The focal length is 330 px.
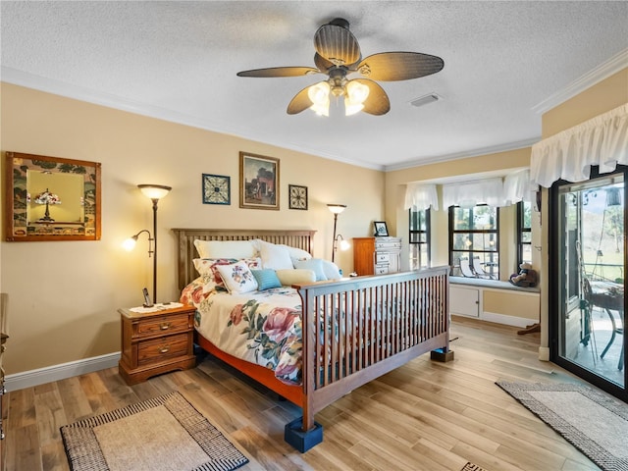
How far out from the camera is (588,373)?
281cm

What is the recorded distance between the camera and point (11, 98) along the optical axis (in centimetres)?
263

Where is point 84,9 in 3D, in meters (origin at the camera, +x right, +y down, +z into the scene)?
(-1.31, -1.30, 1.89)

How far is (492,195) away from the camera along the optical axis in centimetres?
523

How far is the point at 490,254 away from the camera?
5500 mm

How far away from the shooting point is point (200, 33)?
6.91 ft

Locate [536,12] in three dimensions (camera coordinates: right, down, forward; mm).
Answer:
(1272, -1278, 1882)

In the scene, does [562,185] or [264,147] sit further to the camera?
[264,147]

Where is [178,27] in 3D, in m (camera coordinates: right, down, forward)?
(-0.85, -1.29, 2.05)

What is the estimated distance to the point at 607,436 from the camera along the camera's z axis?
81.0 inches

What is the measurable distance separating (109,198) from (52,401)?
1718 millimetres

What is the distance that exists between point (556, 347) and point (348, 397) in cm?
219

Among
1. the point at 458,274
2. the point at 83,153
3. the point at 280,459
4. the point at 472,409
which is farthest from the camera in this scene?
the point at 458,274

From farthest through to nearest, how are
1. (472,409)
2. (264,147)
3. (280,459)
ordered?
(264,147)
(472,409)
(280,459)

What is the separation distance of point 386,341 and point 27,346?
2.94 m

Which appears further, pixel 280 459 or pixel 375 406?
pixel 375 406

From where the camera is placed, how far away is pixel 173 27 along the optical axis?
6.73 feet

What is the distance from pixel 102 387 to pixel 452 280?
4.93 meters

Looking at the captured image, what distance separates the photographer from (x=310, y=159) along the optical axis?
16.0 ft

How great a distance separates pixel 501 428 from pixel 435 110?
2.80m

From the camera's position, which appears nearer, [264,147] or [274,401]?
[274,401]

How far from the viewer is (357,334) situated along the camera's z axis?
2.38 metres

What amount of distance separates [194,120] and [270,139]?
1.01 m
